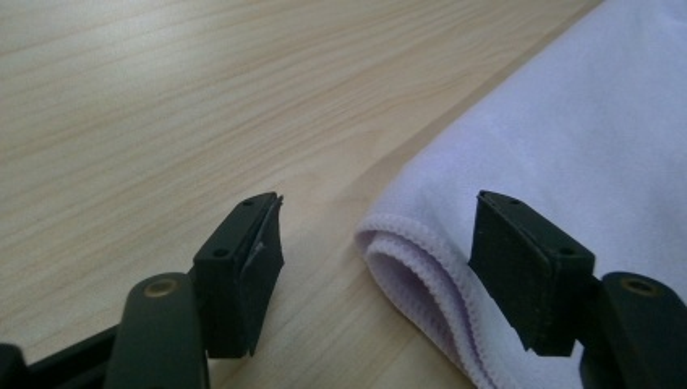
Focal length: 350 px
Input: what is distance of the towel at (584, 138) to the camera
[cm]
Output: ~18.4 cm
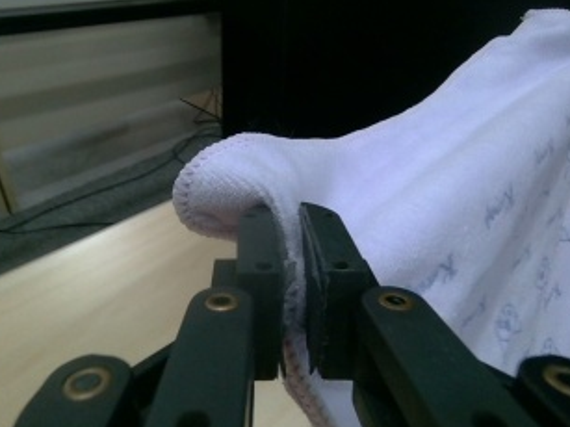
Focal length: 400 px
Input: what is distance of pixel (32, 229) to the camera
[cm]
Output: ~131.2 cm
